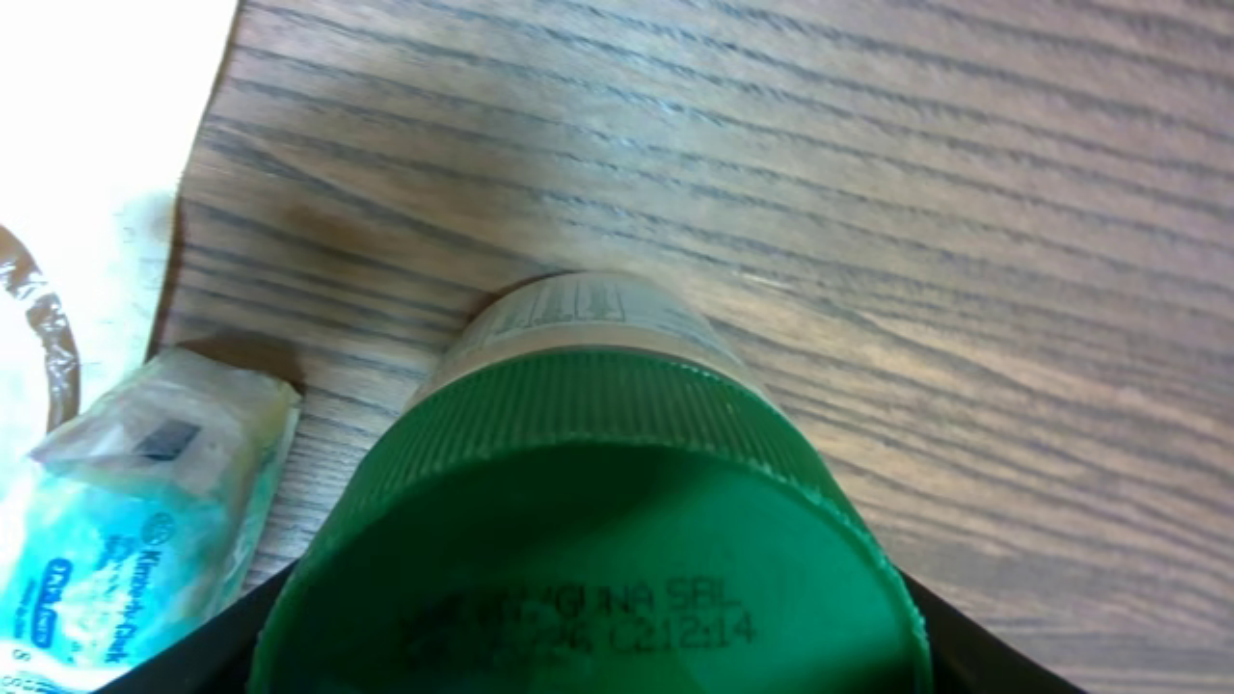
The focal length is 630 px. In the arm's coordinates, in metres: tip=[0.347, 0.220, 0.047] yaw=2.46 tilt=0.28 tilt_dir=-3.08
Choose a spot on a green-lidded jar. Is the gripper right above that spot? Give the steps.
Green-lidded jar: at (691, 513)
Spot straight below the gripper: (564, 443)
Offset right in the image ≈ -0.001 m
Offset up in the image ≈ 0.029 m (measured parallel to the ground, though from here the point appears below the landing spot)
Image right, in the arm's axes = (cos(yaw), sin(yaw)) = (cos(2.46), sin(2.46)) = (-0.777, 0.630)
Image up, in the arm's axes = (-sin(yaw), cos(yaw)) = (-0.630, -0.777)
Move = offset right · image right + offset up · image up = -0.001 · (-0.777, 0.630) + 0.029 · (-0.630, -0.777) = (-0.017, -0.023) m
Goal = tip + move = (0.347, 0.220) + (-0.017, -0.023) = (0.330, 0.197) m
Length of the move = √((-0.017)² + (-0.023)²) = 0.029 m
Lined up (within 0.02 m)? 0.029 ≥ 0.02, so no
